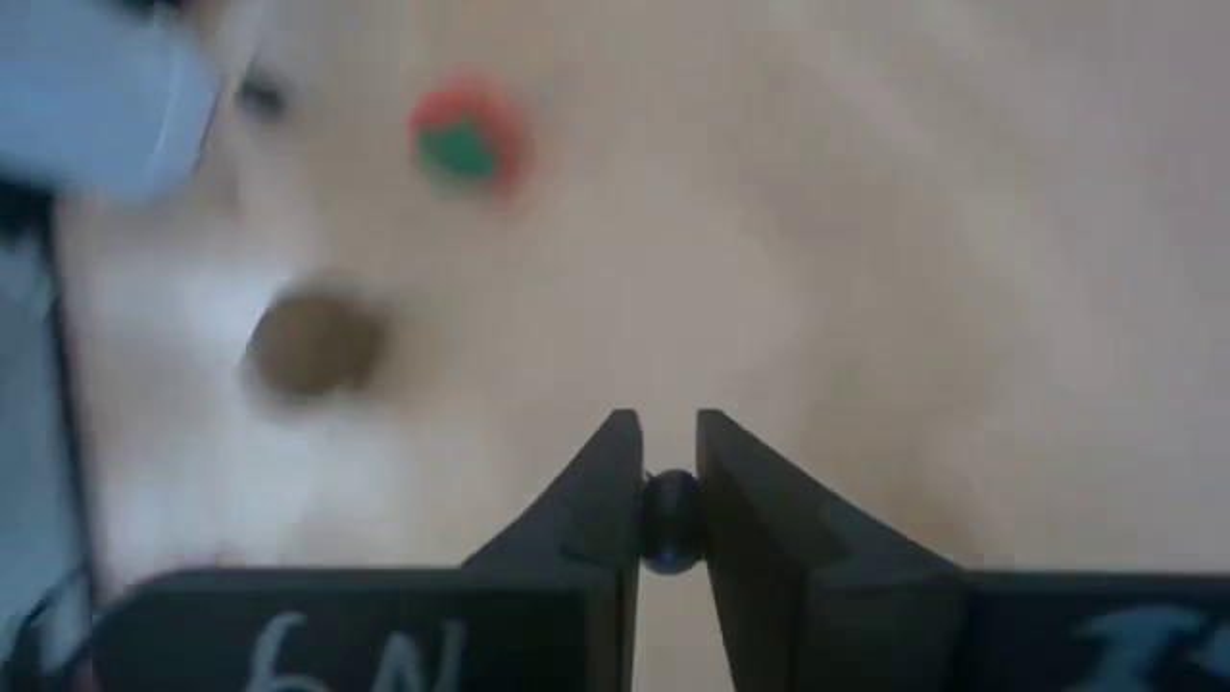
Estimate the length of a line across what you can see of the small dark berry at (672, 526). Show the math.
Actual size ≈ 1.5 cm
Endpoints: (672, 469), (672, 573)
Apparent size = 573 - 469 = 104 px
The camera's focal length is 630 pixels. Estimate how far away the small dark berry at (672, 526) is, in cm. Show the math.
Distance from the camera = focal length × actual size / apparent size = 630 × 1.5 / 104 = 9.1 cm
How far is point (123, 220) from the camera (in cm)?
46.6
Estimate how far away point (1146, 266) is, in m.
0.164
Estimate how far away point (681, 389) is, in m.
0.225
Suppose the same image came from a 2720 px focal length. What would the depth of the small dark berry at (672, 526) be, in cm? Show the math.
Distance from the camera = focal length × actual size / apparent size = 2720 × 1.5 / 104 = 39.2 cm
